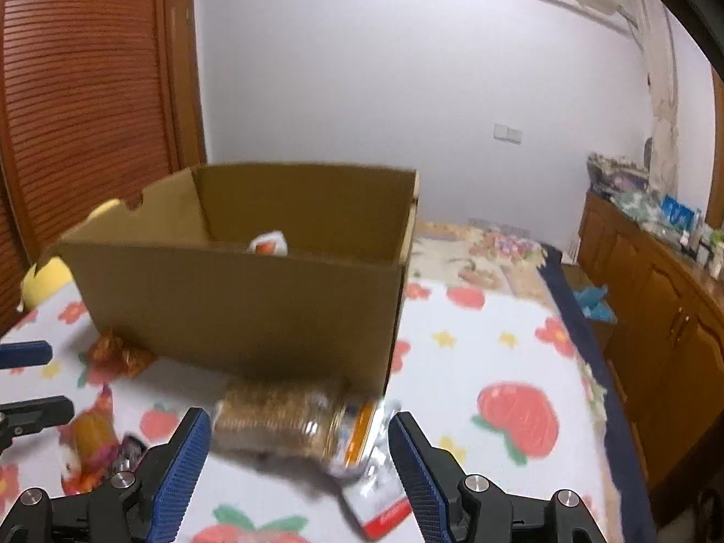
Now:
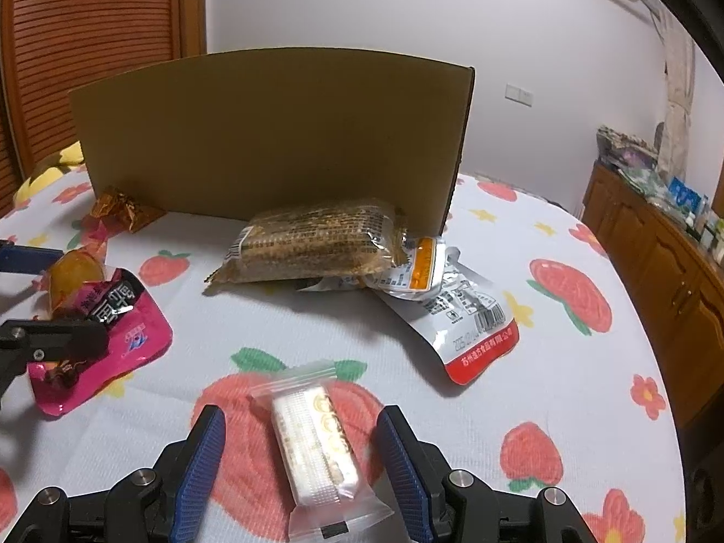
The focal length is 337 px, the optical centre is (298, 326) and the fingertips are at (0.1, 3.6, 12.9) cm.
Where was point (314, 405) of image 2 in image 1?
out of view
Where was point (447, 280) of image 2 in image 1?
[375, 452]
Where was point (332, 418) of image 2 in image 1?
out of view
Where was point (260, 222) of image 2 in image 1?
[230, 399]
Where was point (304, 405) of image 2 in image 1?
out of view
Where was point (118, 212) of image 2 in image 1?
[116, 356]
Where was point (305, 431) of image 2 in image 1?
out of view
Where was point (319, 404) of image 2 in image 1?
out of view
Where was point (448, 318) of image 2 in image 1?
[371, 487]
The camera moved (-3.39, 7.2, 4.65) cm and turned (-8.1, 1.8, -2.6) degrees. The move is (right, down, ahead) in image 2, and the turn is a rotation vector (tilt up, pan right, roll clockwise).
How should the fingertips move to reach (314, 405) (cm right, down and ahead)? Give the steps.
In image 1: out of view, so can't triangulate
Depth ≈ 11.4 cm
Right of the camera = (x - centre x) · depth / focal length = (314 - 298) · 11.4 / 337 = 0.5 cm
Down from the camera = (y - centre y) · depth / focal length = (405 - 326) · 11.4 / 337 = 2.7 cm
Offset = (right, down, depth) - fingertips = (0.5, 2.7, 11.4) - (0.1, 3.6, 12.9) = (0.4, -0.9, -1.5) cm
Would the fingertips close on that exact spot? maybe
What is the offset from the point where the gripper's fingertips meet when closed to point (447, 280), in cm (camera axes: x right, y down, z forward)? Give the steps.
In image 1: (375, 452)
Lens distortion: too large to triangulate
Depth ≈ 15.2 cm
Right of the camera ≈ 7.3 cm
Down from the camera ≈ -2.2 cm
Offset = (right, down, depth) - fingertips = (7.3, -2.2, 15.2) - (0.1, 3.6, 12.9) = (7.2, -5.8, 2.3) cm
Would the fingertips close on that exact spot? no
